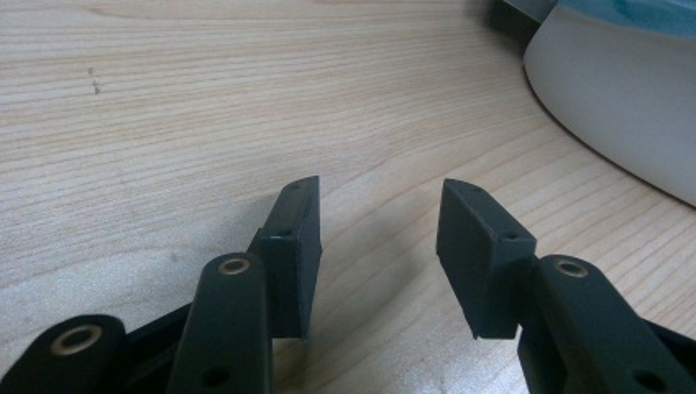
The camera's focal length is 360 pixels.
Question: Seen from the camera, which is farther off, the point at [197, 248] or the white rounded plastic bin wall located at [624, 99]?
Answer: Comparing the white rounded plastic bin wall located at [624, 99] and the point at [197, 248], the more distant object is the white rounded plastic bin wall located at [624, 99].

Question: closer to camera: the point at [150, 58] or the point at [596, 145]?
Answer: Depth-wise, of the point at [150, 58] and the point at [596, 145], the nearer is the point at [150, 58].

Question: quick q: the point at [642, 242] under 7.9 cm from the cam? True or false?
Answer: false

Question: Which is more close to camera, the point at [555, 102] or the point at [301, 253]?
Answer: Out of the point at [555, 102] and the point at [301, 253], closest to the camera is the point at [301, 253].

